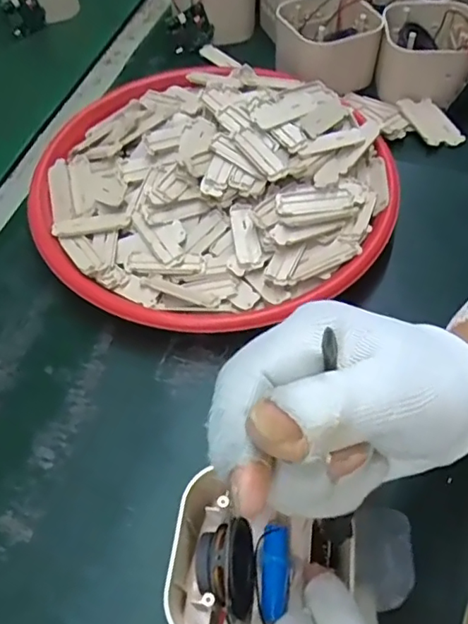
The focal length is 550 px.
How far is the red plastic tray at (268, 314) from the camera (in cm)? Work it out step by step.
Edges: (27, 200), (400, 200)
Actual size ≈ 30.9 cm
Apparent size = 400 - 27 = 373 px
Depth = focal length * actual size / apparent size = 550 * 30.9 / 373 = 45.6 cm
